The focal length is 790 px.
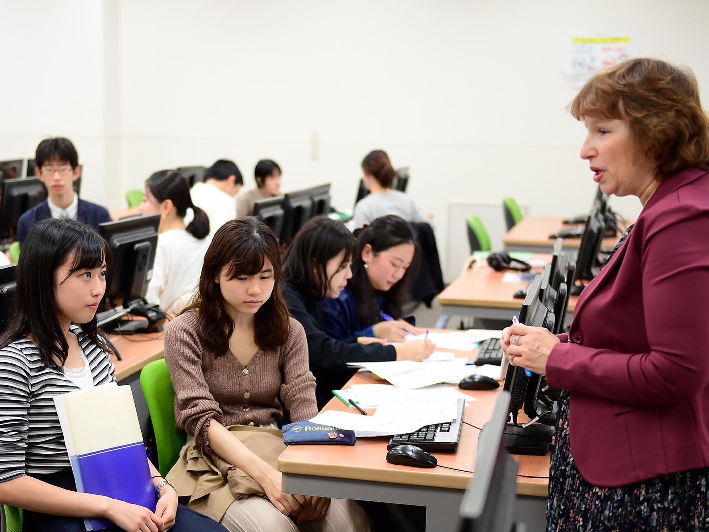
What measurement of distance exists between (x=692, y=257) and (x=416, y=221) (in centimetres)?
417

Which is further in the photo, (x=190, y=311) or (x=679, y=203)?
(x=190, y=311)

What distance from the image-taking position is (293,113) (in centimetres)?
766

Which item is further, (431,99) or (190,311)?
(431,99)

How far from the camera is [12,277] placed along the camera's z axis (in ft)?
7.60

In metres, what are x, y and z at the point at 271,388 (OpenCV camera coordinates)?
(-0.24, 0.35, 2.25)

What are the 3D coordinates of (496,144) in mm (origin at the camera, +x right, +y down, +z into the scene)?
(1301, -1120, 7314)

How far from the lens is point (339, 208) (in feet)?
25.2

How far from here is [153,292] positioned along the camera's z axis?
3.58 m

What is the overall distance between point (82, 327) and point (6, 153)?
6755mm

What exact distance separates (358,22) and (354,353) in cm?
541

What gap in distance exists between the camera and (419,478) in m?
1.76

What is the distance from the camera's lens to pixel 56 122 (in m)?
7.66

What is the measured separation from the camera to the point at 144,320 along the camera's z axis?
321 centimetres

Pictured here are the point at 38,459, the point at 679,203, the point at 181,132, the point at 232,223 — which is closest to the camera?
the point at 679,203

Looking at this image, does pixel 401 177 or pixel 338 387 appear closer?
pixel 338 387

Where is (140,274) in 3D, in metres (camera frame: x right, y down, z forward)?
(-0.88, 0.03, 3.17)

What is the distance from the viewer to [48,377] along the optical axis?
1.73m

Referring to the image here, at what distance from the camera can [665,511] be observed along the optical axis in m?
1.39

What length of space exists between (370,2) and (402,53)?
564 mm

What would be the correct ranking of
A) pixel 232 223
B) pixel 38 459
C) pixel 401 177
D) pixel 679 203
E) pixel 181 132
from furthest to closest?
pixel 181 132
pixel 401 177
pixel 232 223
pixel 38 459
pixel 679 203

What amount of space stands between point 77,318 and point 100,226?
1155 mm

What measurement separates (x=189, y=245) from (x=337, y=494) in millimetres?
2060
